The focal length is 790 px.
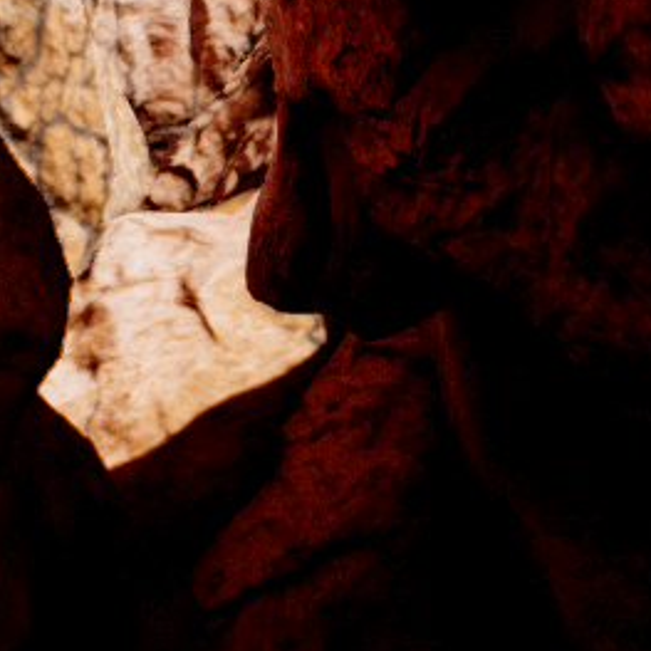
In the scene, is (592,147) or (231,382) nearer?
(592,147)

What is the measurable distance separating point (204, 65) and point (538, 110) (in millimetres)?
32967

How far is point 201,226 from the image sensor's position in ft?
75.6

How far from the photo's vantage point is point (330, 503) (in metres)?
17.9

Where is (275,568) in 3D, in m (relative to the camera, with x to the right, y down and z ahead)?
(-0.99, 4.78, 17.48)

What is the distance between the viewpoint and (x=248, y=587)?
17372 millimetres

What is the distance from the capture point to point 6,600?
647 cm

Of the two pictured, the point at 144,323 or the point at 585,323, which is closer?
the point at 585,323

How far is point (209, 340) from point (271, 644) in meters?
7.19

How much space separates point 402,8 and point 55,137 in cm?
1719

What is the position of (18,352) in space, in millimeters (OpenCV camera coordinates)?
(-1828, 122, 4899)

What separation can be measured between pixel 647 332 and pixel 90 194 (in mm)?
19480

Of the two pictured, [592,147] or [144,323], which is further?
[144,323]

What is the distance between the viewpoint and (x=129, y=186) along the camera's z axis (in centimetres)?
3303

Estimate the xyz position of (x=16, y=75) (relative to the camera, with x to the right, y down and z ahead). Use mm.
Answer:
(-7893, -6432, 19627)

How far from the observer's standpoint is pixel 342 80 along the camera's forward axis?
7957 millimetres

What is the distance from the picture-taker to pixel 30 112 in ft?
66.1

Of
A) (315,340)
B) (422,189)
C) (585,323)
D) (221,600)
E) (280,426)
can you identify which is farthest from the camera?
(315,340)

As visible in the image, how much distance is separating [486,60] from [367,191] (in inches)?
142

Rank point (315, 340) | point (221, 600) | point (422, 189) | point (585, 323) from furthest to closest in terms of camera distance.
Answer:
point (315, 340) > point (221, 600) > point (422, 189) > point (585, 323)

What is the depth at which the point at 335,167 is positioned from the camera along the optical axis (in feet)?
34.3

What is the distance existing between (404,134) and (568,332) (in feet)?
8.51

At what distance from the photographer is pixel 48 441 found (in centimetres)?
836
